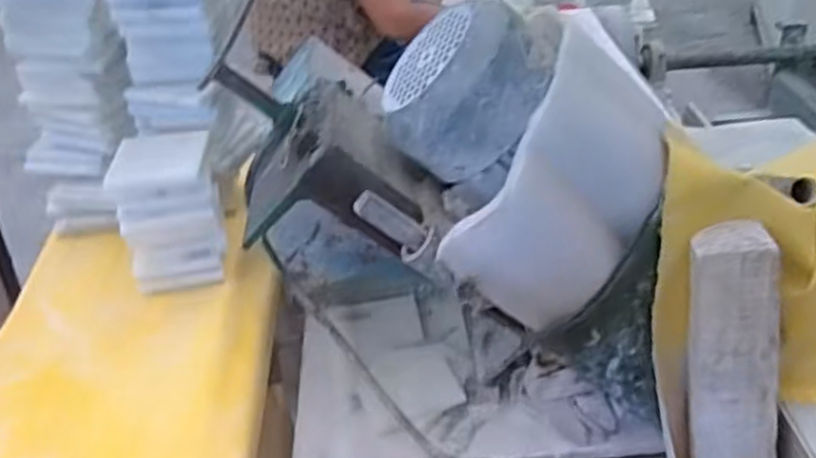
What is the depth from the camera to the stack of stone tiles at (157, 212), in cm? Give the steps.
Edges: (151, 135), (178, 288)
Actual size parallel to the image plane: about 18.1 cm
Size in the image = sqrt((178 - 151)^2 + (288 - 135)^2) = 155 px
Focal length: about 750 px
Distance from the camera = focal length * actual size / size in the image = 750 * 18.1 / 155 = 87.6 cm
